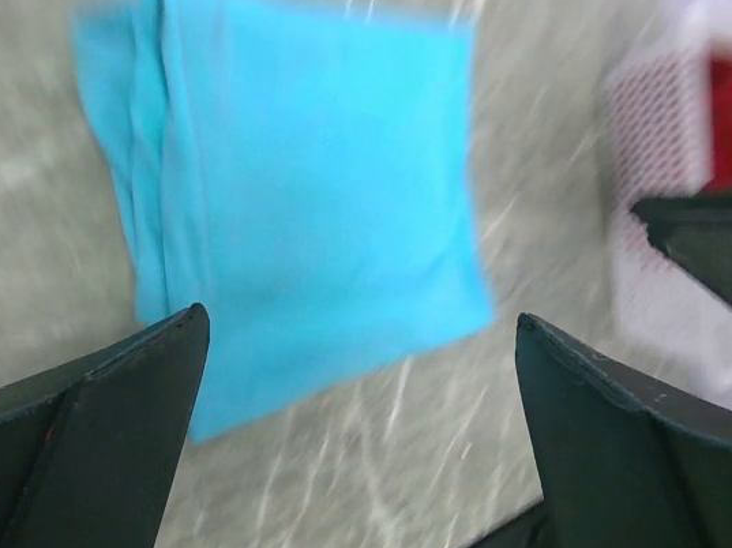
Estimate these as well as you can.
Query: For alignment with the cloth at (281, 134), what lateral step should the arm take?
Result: About 5.0 centimeters to the left.
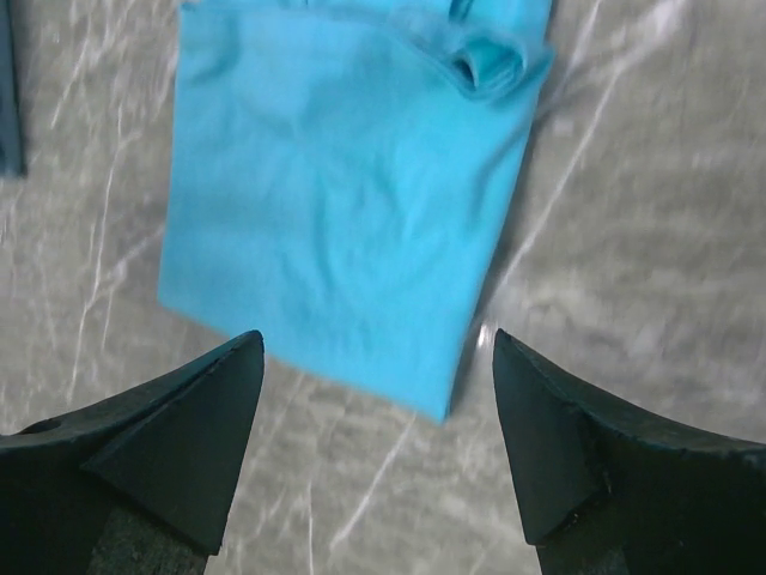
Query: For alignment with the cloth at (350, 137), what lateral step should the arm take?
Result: About 1.9 centimeters to the left.
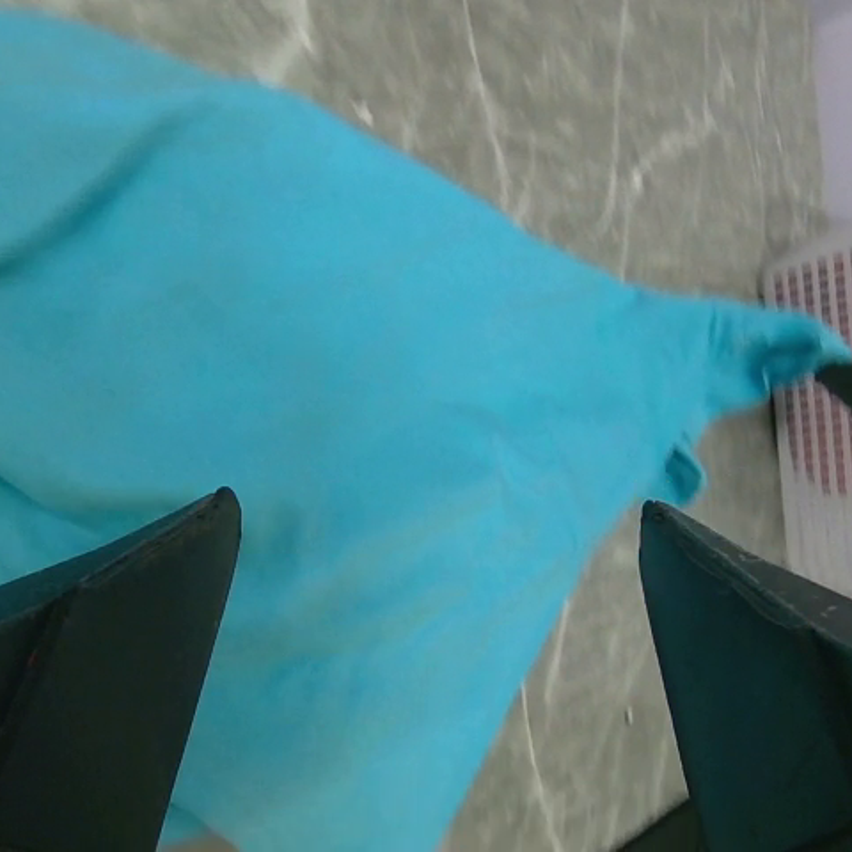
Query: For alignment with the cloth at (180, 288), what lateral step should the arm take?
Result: About 10.6 centimeters to the left.
